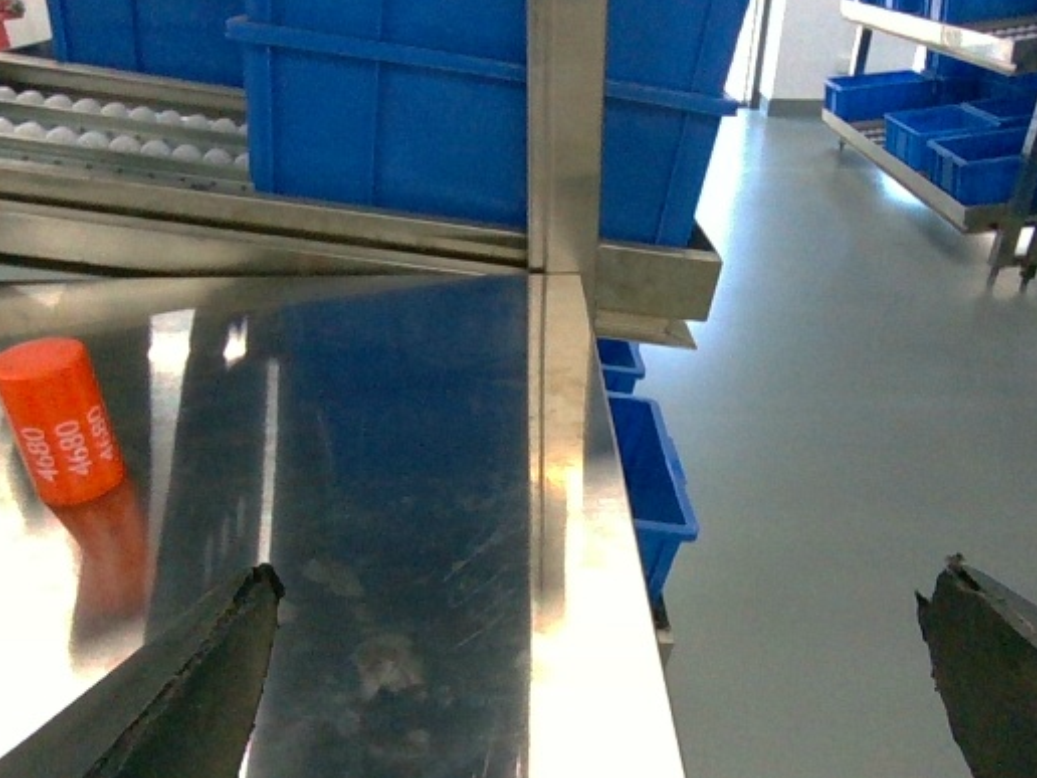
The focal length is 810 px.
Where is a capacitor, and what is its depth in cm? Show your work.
Location: (57, 421)
Edges: (29, 341), (91, 502)
Apparent size = sqrt((91 - 29)^2 + (502 - 341)^2) = 173 px
True size ≈ 9.5 cm
Depth = focal length * true size / apparent size = 810 * 9.5 / 173 = 44.5 cm
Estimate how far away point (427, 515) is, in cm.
44.8
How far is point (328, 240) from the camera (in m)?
0.794
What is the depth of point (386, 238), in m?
0.789
